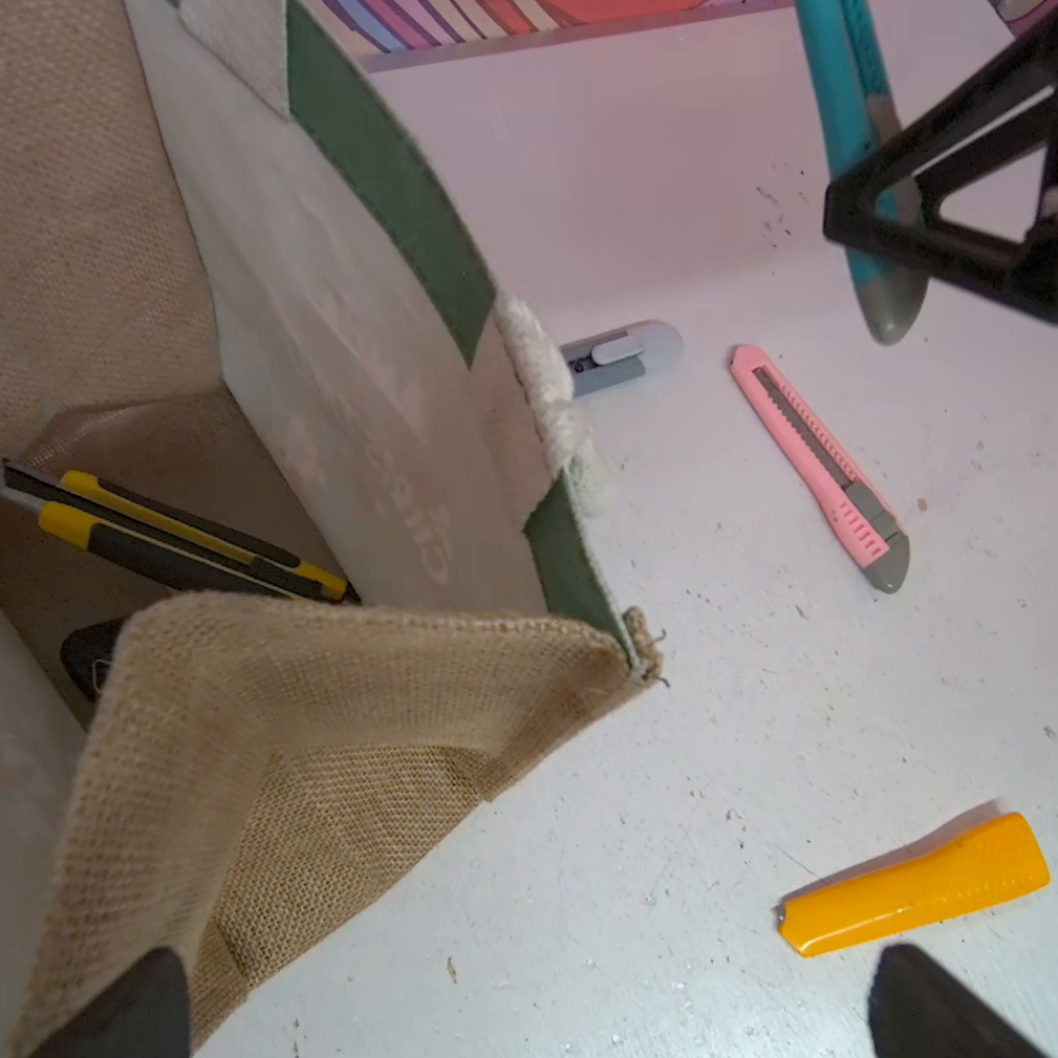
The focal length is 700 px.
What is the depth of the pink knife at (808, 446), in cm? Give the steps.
Real size: about 15.8 cm
Edge pixels: (736, 347), (904, 579)
Size in the image = sqrt((904 - 736)^2 + (579 - 347)^2) = 286 px
Distance from the camera = focal length * real size / size in the image = 700 * 15.8 / 286 = 38.7 cm
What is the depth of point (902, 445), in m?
0.427
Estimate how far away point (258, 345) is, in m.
0.300
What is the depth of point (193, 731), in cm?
13.4
